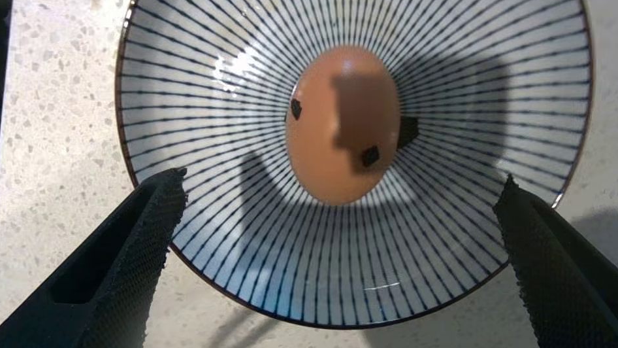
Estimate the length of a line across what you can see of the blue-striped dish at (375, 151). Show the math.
Real span ≈ 18.3 cm
Edge pixels: (124, 151), (579, 151)
Span in the image = 579 - 124 = 455 px
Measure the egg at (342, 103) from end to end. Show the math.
Real span ≈ 5.8 cm
Edge pixels: (342, 46), (342, 203)
Span in the image = 203 - 46 = 157 px
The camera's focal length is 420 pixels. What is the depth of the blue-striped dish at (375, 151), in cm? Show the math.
Distance = focal length · real span / span in the image = 420 · 18.3 / 455 = 16.9 cm
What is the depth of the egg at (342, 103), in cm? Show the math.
Distance = focal length · real span / span in the image = 420 · 5.8 / 157 = 15.5 cm
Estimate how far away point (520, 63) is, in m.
0.173
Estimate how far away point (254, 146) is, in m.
0.189
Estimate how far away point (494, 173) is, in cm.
19.1
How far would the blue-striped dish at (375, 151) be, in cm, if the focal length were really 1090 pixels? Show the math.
Distance = focal length · real span / span in the image = 1090 · 18.3 / 455 = 43.8 cm
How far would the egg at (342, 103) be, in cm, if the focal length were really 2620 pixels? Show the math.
Distance = focal length · real span / span in the image = 2620 · 5.8 / 157 = 96.8 cm
